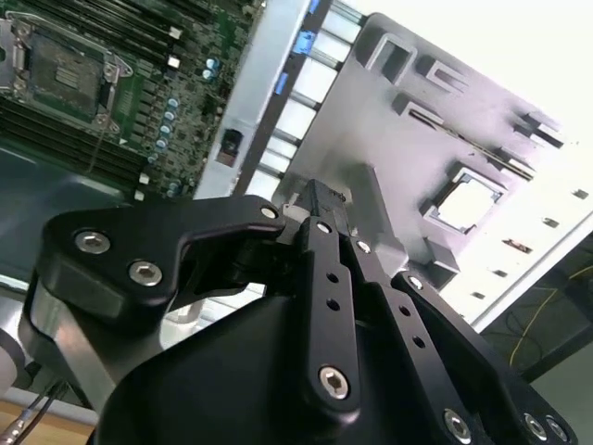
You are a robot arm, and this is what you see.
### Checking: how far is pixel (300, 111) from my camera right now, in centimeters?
34.3 cm or so.

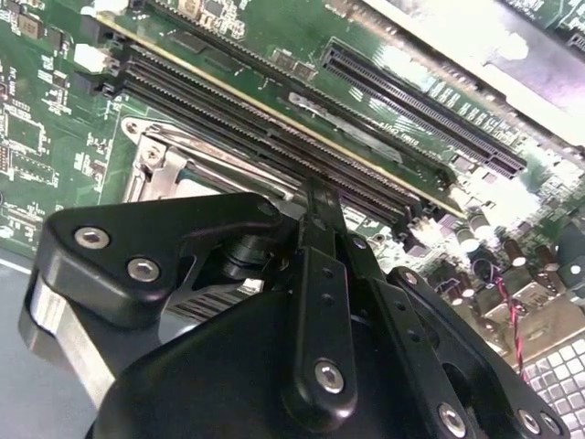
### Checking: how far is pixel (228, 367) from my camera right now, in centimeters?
6.6 cm or so.

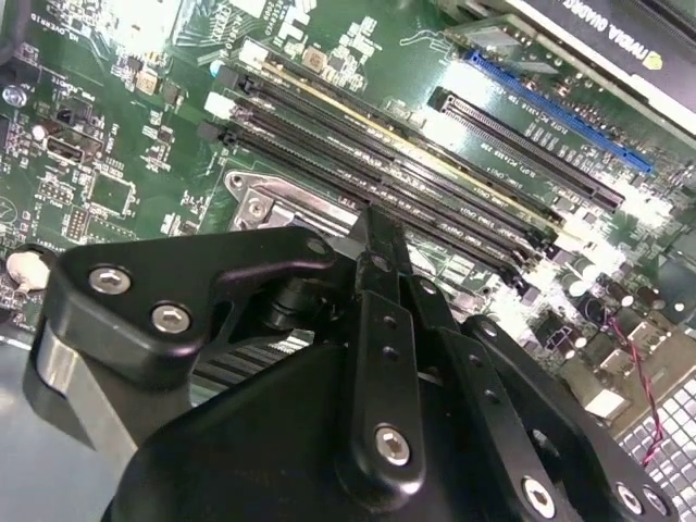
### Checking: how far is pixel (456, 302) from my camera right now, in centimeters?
20.4 cm or so.

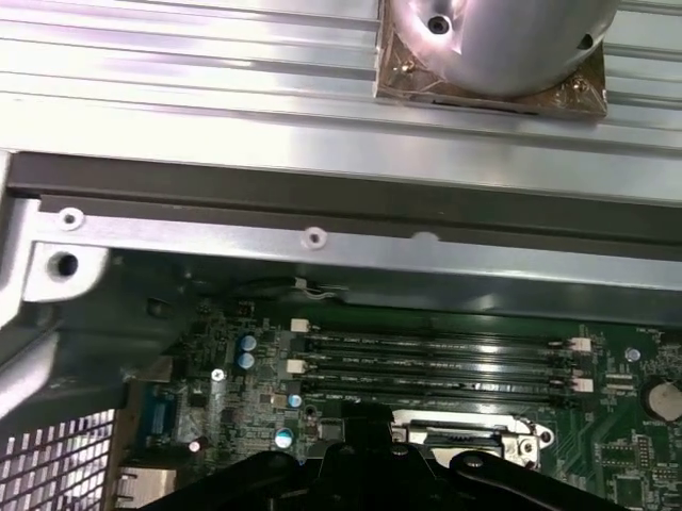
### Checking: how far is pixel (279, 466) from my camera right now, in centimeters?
10.0 cm or so.

